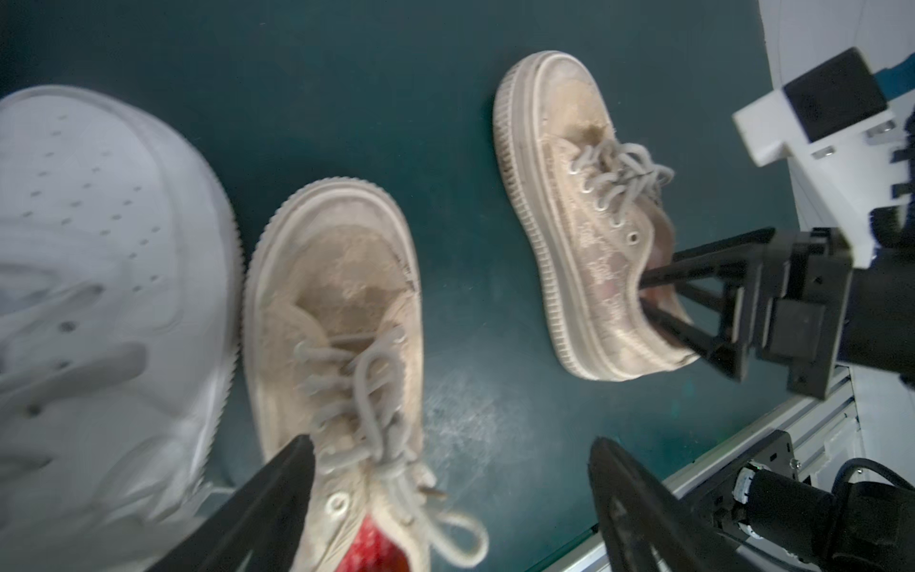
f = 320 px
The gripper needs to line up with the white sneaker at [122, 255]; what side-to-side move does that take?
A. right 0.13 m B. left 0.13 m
B

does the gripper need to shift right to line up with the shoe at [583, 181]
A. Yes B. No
A

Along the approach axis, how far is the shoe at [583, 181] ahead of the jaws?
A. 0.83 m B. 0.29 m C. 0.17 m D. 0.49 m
C

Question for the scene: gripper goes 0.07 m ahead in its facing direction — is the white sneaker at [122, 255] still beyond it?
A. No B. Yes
A

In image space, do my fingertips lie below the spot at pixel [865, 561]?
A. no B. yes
A

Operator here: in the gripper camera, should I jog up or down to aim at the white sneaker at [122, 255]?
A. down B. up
B

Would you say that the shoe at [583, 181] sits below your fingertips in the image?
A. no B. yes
A

